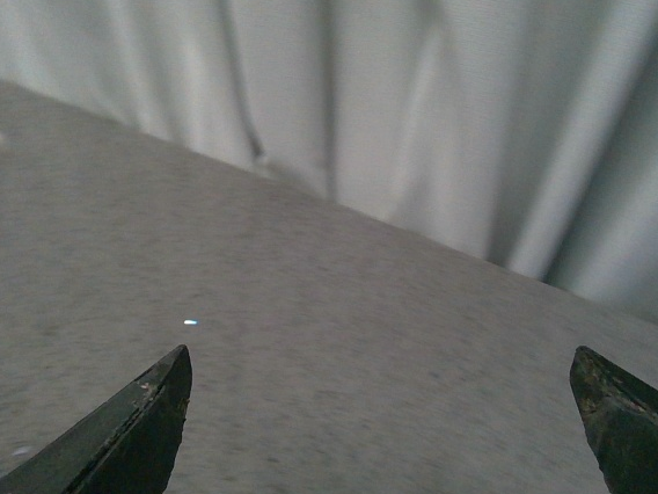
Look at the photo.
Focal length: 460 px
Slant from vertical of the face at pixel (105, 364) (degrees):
90
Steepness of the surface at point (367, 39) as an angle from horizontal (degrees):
85
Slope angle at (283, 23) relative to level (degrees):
84
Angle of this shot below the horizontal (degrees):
38
